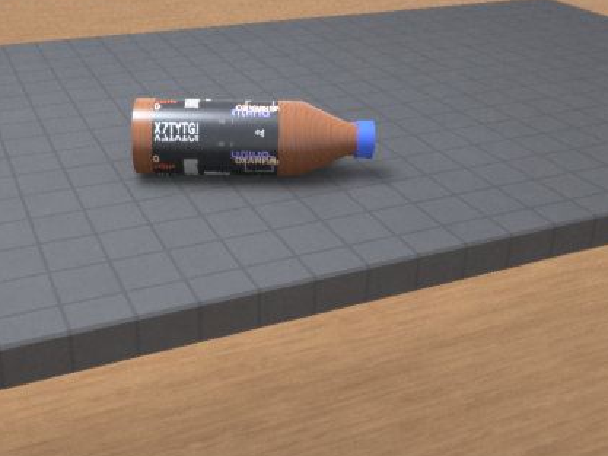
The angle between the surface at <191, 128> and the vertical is 34°.
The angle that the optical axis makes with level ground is 29°.
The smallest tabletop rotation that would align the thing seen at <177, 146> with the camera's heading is 85°.
